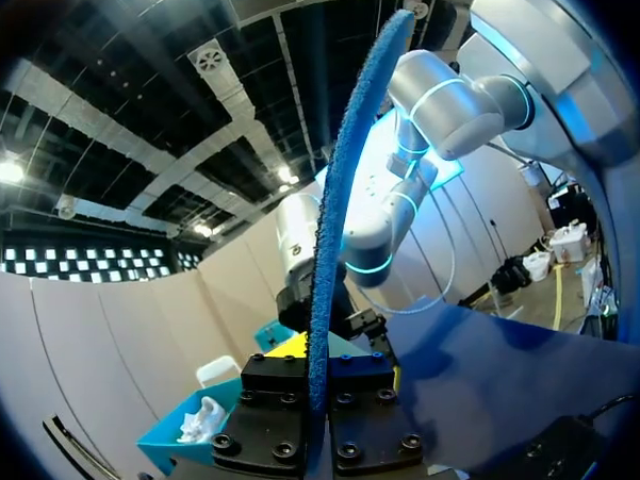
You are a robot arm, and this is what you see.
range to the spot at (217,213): 643.1 centimetres
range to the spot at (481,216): 190.1 centimetres
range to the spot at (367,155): 157.5 centimetres
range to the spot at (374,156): 154.3 centimetres
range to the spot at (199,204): 566.0 centimetres
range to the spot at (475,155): 192.9 centimetres
